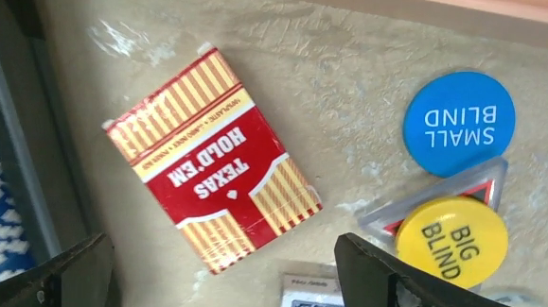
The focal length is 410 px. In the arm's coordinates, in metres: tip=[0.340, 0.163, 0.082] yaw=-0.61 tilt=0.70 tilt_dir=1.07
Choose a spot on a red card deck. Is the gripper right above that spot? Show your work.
Red card deck: at (214, 159)
Where the gripper would land: (234, 212)
Gap right in the image ≈ -0.009 m
Gap up in the image ≈ 0.025 m
Image right, in the arm's axes = (cos(yaw), sin(yaw)) = (cos(-0.61), sin(-0.61)) = (0.820, -0.573)
Image up, in the arm's axes = (-sin(yaw), cos(yaw)) = (0.573, 0.820)
Move = gap right × image right + gap up × image up = -0.009 × (0.820, -0.573) + 0.025 × (0.573, 0.820) = (0.007, 0.026) m
New position = tip + move = (0.340, 0.163) + (0.007, 0.026) = (0.347, 0.189) m
Length of the move = √(0.007² + 0.026²) = 0.027 m
Lined up (within 0.02 m)? 0.027 ≥ 0.02, so no
